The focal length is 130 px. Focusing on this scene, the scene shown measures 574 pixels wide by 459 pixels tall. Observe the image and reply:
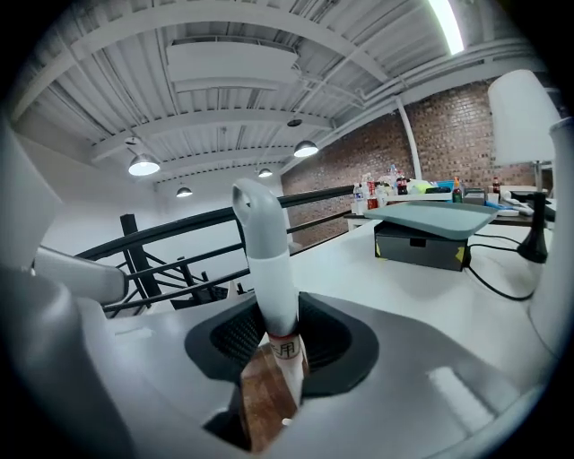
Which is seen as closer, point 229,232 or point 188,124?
point 188,124

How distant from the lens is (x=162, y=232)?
584mm

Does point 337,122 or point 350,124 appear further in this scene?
point 337,122

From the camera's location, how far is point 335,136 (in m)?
3.11

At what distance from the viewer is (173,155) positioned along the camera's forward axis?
114.80 inches

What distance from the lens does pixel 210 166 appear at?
4.58 meters

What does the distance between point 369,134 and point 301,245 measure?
4.76 metres

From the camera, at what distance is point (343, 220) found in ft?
12.15

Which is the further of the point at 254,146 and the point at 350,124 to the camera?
the point at 254,146

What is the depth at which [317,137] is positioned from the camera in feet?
12.42

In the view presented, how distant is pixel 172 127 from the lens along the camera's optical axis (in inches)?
64.50

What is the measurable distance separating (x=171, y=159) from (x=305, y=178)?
448.6cm

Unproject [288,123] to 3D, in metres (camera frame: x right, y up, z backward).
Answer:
(0.085, 1.981, -2.225)

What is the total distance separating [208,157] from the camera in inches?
140.46

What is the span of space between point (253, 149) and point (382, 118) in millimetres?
3744

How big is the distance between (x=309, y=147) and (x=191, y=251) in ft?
16.73

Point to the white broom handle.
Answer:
(266, 261)

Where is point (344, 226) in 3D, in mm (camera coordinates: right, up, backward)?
(1746, 0, -3678)
